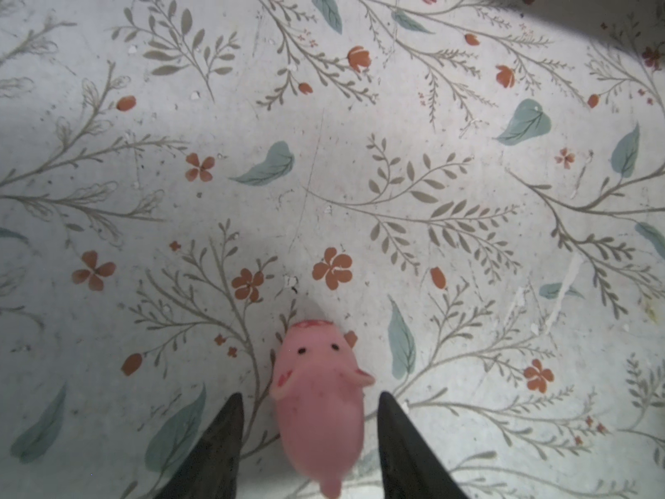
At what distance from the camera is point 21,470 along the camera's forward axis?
0.088 metres

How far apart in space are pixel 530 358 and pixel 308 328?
10.6 cm

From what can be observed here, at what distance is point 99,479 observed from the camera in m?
0.093

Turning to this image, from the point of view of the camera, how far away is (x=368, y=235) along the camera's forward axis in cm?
12.5

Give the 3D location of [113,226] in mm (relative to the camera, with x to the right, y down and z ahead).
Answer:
(-86, -8, 102)

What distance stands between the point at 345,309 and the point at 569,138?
144 mm

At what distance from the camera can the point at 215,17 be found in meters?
0.121

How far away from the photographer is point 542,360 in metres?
0.137

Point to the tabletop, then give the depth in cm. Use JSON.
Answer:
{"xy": [83, 173], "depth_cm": 10.2}

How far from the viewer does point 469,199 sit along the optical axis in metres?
0.138

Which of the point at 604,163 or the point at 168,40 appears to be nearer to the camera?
the point at 168,40

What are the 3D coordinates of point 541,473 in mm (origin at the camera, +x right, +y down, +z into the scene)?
(90, 91, 130)

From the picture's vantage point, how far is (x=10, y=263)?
93mm

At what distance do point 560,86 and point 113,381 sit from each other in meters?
0.243

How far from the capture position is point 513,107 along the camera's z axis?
0.150 m

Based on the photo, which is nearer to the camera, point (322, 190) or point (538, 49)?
point (322, 190)

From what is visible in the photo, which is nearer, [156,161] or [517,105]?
[156,161]

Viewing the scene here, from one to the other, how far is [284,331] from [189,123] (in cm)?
9.0
